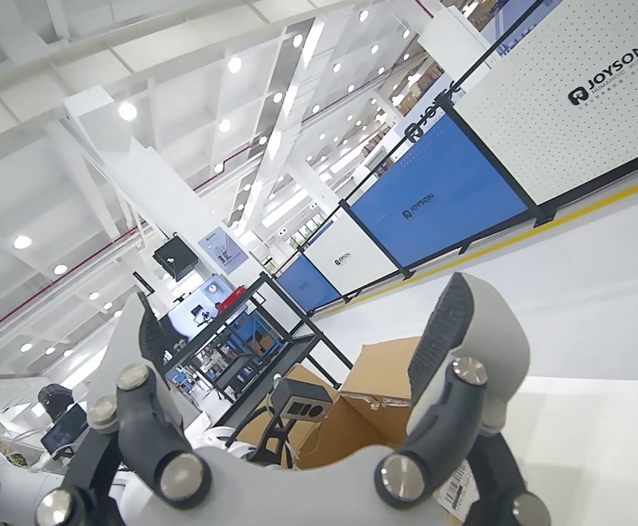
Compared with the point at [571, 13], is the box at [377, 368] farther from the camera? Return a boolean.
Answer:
false
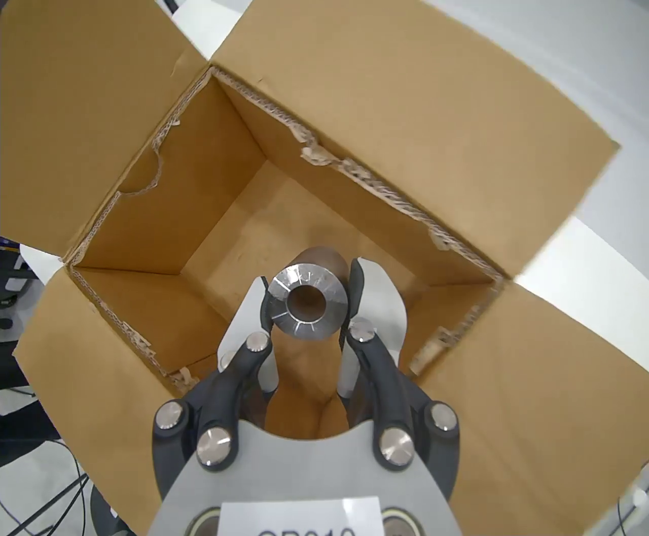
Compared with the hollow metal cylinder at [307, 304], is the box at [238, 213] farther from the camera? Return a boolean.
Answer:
true
